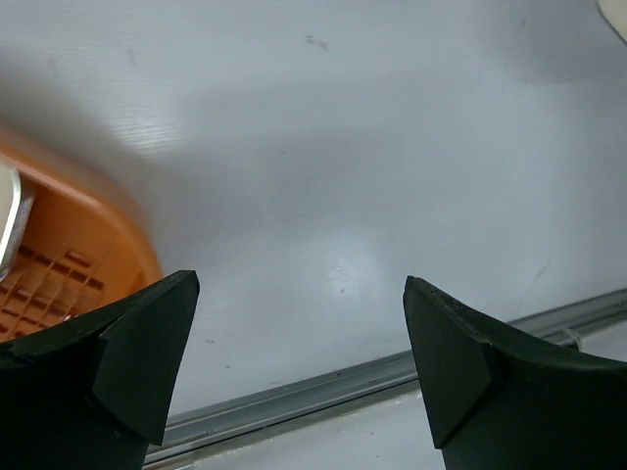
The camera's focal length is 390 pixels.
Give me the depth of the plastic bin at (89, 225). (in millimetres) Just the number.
345

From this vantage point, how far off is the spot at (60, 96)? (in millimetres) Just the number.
330

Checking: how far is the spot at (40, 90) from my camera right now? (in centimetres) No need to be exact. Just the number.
32

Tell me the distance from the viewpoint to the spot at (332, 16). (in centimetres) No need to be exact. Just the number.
38

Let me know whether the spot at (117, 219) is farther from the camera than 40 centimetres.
no

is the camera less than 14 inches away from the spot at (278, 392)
no

